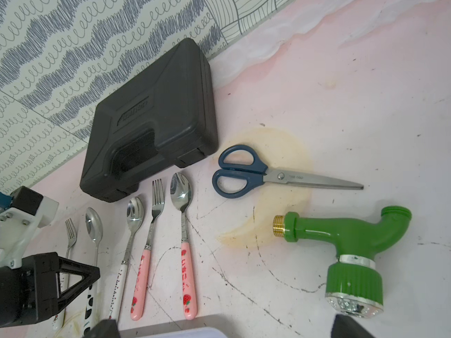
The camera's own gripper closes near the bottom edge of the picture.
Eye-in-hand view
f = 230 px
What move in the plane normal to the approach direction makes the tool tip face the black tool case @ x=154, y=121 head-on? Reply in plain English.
Just 9.7 cm left and 3.2 cm up.

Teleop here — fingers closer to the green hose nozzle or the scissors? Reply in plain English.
The nearer one: the green hose nozzle.

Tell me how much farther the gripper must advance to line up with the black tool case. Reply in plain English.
Something like 27.2 cm.

